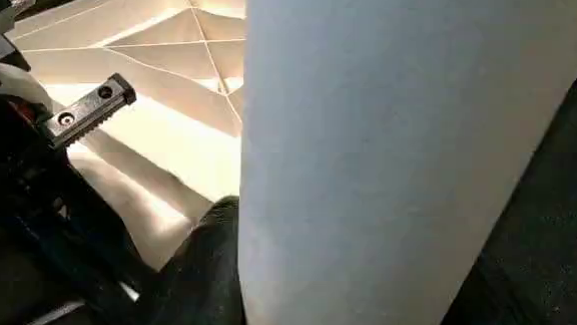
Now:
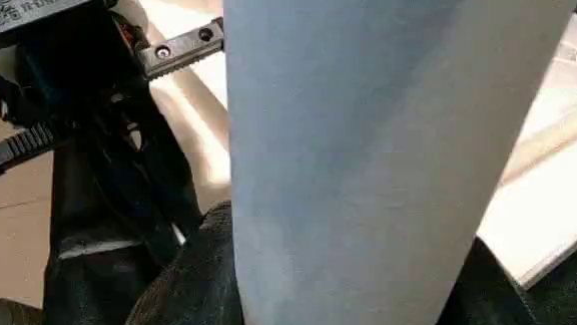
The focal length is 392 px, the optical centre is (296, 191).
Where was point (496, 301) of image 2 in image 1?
on the gripper
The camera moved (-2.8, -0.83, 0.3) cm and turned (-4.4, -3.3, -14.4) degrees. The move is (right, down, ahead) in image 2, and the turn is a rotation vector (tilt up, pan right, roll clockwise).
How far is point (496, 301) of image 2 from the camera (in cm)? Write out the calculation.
Match in image 1: it moves with the camera, so can't triangulate
Depth ≈ 6.6 cm
